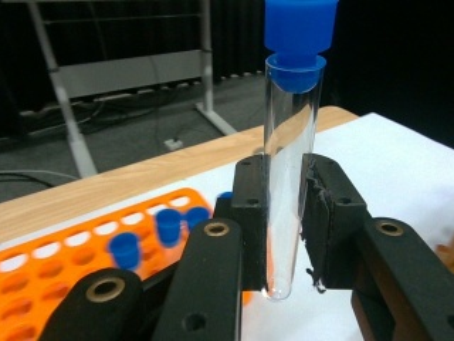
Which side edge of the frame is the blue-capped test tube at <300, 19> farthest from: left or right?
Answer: Left
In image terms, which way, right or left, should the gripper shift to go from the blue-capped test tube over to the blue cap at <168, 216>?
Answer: Left
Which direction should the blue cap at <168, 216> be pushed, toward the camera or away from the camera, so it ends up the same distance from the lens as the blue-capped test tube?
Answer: Toward the camera
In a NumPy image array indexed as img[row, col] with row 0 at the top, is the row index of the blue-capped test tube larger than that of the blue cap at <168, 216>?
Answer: No
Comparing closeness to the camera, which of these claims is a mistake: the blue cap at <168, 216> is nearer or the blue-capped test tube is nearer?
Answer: The blue cap is nearer
